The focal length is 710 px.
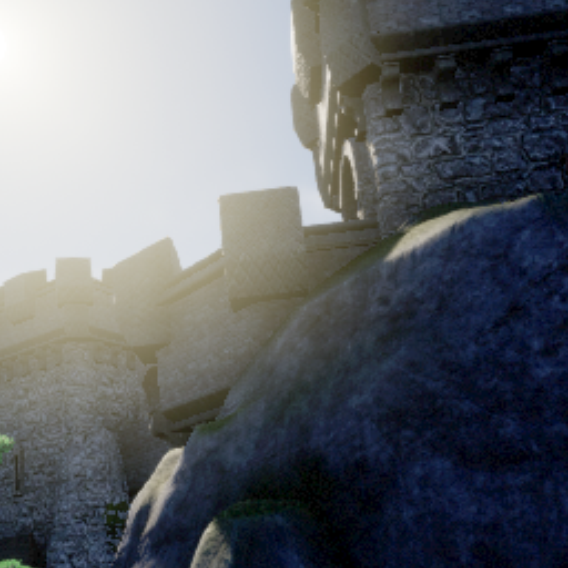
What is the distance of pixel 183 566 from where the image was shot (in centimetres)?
867

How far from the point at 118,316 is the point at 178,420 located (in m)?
2.44

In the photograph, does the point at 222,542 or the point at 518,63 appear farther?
the point at 518,63

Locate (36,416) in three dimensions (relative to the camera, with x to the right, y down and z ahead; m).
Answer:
(-10.17, 5.47, 28.06)

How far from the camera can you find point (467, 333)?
8.87 meters

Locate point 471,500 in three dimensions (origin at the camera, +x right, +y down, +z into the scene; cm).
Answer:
(199, 232, 737)

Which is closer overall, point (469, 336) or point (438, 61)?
point (469, 336)

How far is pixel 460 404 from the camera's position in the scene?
8209mm

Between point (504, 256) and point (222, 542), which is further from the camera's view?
point (504, 256)

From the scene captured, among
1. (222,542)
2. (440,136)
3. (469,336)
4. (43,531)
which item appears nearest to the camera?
(222,542)

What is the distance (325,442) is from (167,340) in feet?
19.5

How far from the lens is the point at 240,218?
1240 centimetres

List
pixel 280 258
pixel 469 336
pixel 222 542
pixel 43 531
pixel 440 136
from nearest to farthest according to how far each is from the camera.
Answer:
pixel 222 542 → pixel 469 336 → pixel 280 258 → pixel 440 136 → pixel 43 531

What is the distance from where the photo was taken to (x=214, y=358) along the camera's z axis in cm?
1301

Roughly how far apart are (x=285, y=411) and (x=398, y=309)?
210 centimetres

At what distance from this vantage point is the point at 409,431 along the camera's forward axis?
8.35 m

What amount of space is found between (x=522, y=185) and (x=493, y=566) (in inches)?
323

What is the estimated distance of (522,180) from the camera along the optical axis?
44.1 ft

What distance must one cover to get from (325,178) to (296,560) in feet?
40.7

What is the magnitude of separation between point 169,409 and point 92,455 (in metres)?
14.0

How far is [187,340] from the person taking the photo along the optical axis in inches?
539

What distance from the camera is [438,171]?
13.5 m

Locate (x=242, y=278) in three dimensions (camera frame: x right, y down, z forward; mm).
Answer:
(-717, -12, 12151)
